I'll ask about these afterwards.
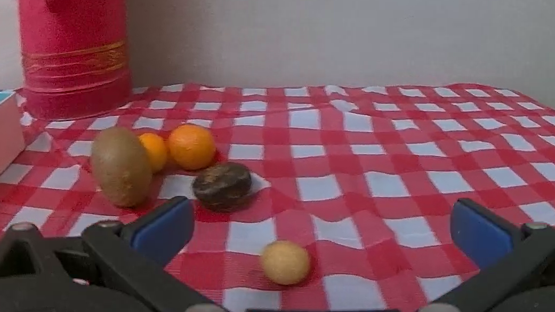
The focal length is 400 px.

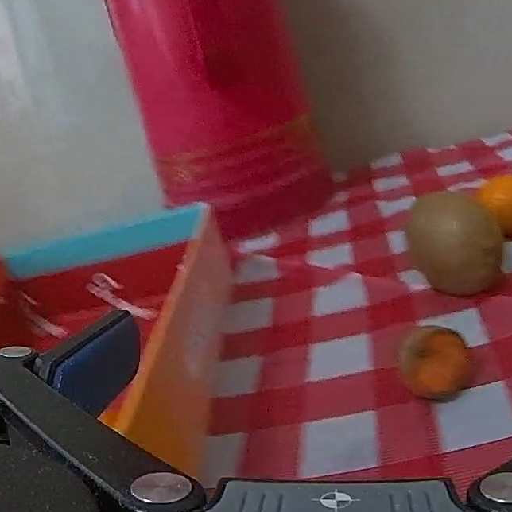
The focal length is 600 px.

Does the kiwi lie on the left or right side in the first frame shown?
left

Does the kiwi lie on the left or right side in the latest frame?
right

